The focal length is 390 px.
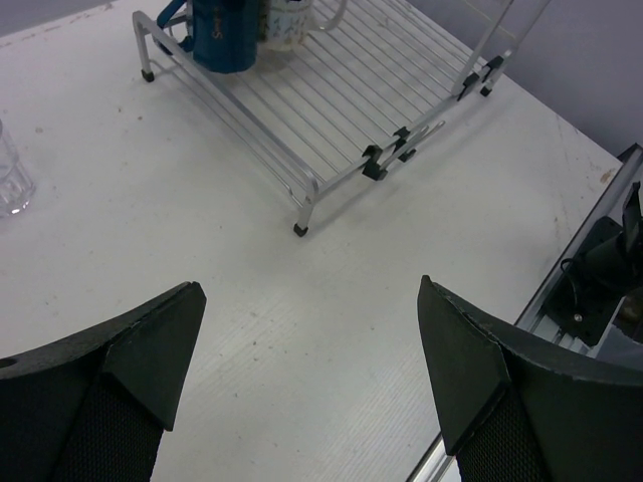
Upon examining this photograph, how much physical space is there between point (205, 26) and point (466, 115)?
15.45 inches

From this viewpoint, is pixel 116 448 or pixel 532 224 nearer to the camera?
pixel 116 448

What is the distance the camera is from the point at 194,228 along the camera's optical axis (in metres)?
0.426

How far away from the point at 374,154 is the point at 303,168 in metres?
0.093

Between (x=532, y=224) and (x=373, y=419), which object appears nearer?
(x=373, y=419)

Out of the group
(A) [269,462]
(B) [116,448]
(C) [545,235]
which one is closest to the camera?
(B) [116,448]

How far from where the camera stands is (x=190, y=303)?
0.428ft

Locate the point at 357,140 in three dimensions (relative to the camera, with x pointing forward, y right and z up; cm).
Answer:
(52.8, 4.0, 14.0)

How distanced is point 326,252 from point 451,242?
0.531 feet

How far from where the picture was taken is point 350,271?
440 mm

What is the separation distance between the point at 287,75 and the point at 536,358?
56.1 cm

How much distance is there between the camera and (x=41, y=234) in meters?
0.389

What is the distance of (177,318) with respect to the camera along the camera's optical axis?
0.395ft

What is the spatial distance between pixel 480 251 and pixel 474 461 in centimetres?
42.3

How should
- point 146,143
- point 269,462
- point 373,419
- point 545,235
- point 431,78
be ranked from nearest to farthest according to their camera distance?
point 269,462
point 373,419
point 146,143
point 545,235
point 431,78

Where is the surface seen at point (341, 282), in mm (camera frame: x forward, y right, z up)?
(432, 15, -42)

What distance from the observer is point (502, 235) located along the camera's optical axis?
0.508 meters

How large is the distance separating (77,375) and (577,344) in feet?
1.690

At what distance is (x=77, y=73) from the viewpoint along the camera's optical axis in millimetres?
489

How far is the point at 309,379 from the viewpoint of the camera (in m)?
0.378

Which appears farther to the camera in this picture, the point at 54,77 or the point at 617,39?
the point at 617,39

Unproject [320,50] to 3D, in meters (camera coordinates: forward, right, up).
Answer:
(0.600, -0.011, 0.298)

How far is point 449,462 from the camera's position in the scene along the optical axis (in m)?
0.366
